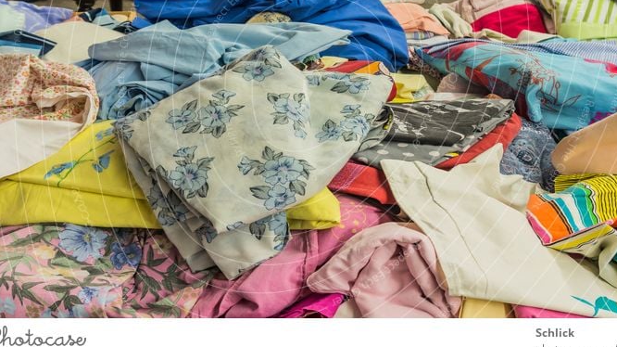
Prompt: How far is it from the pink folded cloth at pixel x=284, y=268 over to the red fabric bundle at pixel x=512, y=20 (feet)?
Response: 3.8 ft

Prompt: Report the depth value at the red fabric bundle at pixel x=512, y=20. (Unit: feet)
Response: 7.4 ft

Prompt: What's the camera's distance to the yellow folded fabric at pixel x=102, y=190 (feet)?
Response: 4.8 ft

